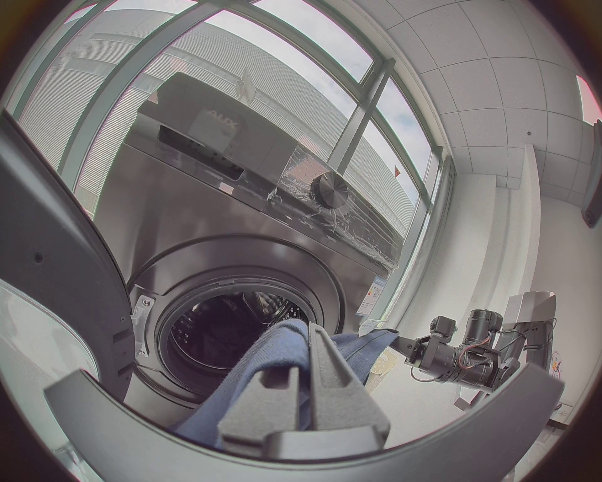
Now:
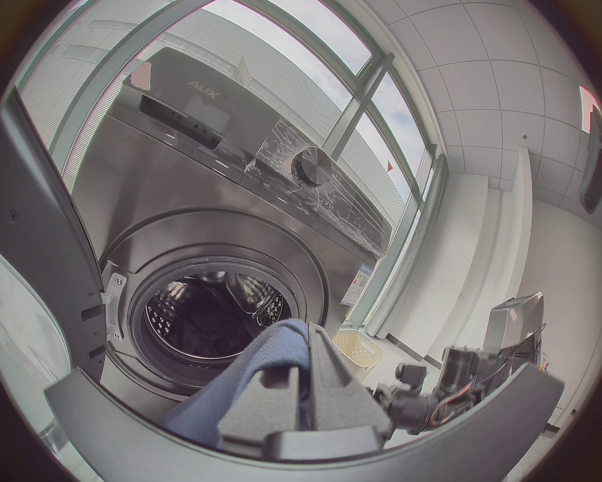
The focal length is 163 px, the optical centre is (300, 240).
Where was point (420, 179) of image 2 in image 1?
[428, 182]
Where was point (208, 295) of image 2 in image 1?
[225, 307]
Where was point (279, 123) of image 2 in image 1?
[296, 150]
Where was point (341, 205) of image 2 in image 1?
[356, 224]
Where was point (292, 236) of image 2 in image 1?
[310, 256]
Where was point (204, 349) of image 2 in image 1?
[223, 359]
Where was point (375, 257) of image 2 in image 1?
[388, 270]
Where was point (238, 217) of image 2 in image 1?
[261, 241]
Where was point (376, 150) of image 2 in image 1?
[383, 156]
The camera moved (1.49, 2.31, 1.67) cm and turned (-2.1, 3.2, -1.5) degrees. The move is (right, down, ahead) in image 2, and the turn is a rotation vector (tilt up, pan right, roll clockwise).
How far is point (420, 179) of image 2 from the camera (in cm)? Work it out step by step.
In image 1: (428, 182)
Lens distortion: too large to triangulate
Depth ~ 190.3 cm
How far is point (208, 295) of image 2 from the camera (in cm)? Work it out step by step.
In image 1: (225, 307)
Lens distortion: too large to triangulate
Depth ~ 48.4 cm
